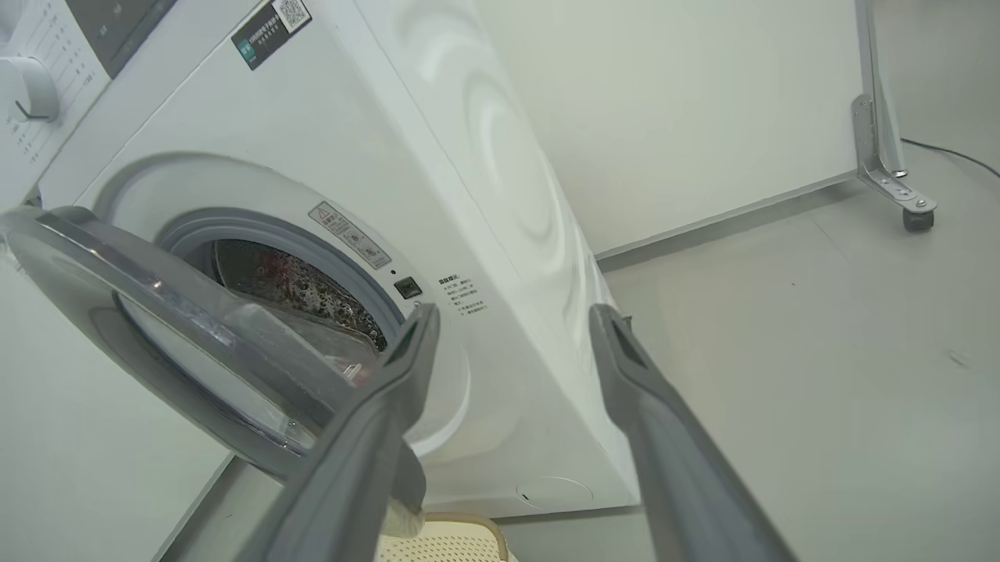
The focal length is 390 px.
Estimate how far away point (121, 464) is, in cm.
90.4
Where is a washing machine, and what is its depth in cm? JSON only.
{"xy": [300, 151], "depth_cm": 29.2}
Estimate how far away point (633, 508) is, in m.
0.56
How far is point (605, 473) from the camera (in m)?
0.51
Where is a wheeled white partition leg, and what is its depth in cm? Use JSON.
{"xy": [918, 205], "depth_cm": 66.2}
